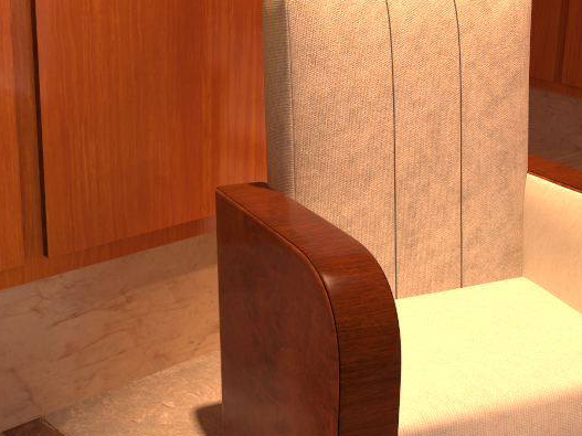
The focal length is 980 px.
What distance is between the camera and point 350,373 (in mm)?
1408

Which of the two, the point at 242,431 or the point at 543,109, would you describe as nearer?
the point at 242,431

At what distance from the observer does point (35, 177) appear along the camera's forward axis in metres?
1.99

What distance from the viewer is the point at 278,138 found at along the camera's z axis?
5.87 feet

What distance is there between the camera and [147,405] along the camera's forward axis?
2220 millimetres

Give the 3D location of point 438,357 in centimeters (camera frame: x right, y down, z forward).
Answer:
(25, 23, 163)

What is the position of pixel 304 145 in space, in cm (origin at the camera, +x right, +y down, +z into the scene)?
(2, -13, 177)

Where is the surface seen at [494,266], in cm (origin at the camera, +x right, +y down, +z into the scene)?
(41, 10, 195)

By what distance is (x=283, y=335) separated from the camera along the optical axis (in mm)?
1592

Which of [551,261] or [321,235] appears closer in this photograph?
[321,235]

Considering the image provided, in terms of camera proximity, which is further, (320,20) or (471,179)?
(471,179)

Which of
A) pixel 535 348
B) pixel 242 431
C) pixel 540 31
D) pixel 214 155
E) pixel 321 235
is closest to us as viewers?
pixel 321 235

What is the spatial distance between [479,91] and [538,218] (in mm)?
289

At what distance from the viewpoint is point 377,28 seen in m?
1.76

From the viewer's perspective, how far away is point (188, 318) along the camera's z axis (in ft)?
7.79

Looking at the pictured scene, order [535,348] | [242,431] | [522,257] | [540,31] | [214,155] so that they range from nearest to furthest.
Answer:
[535,348] < [242,431] < [522,257] < [214,155] < [540,31]

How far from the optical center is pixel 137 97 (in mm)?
2063

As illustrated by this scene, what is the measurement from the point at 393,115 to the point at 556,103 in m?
2.67

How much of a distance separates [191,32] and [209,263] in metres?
0.57

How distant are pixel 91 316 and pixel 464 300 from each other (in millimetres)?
837

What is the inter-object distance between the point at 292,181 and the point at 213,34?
1.69ft

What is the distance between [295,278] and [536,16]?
302cm

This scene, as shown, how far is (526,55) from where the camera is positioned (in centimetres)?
191
